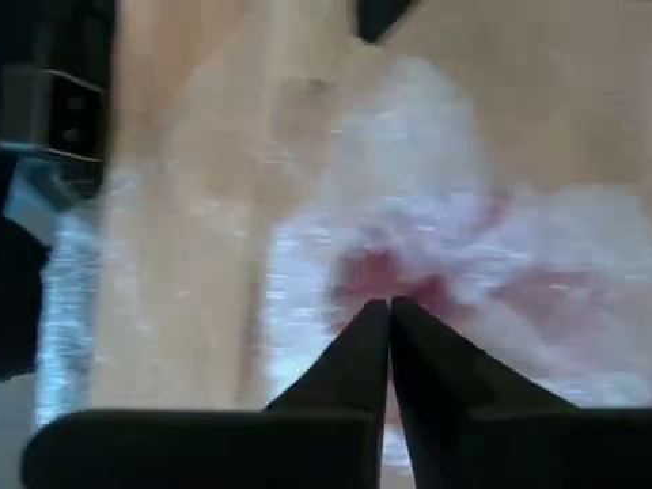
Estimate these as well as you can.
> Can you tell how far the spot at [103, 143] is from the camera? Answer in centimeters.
26.6 cm
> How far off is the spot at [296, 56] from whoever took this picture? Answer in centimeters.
25.7 cm
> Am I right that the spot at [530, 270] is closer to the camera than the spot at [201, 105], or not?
yes
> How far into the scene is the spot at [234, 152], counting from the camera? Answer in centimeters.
26.5 cm
